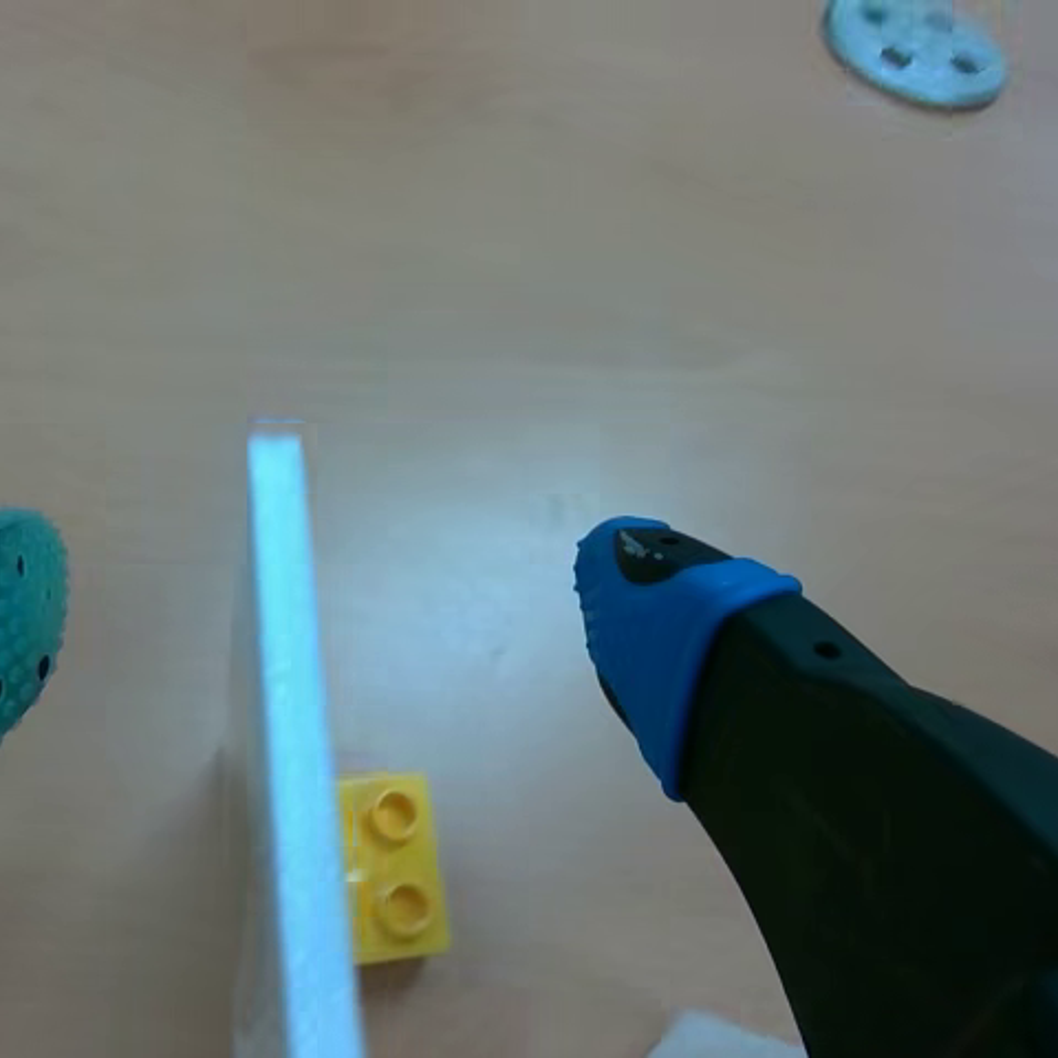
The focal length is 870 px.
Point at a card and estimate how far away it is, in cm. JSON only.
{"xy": [289, 640], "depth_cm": 8.7}
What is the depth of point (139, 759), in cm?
17.8
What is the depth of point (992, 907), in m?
0.063
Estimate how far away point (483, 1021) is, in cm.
16.4
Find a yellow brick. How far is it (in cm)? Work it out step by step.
Pixel: (391, 867)
Edges: (382, 772), (402, 958)
Apparent size = sqrt((402 - 382)^2 + (958 - 772)^2) = 187 px
Actual size ≈ 3.4 cm
Distance from the camera = focal length * actual size / apparent size = 870 * 3.4 / 187 = 15.8 cm
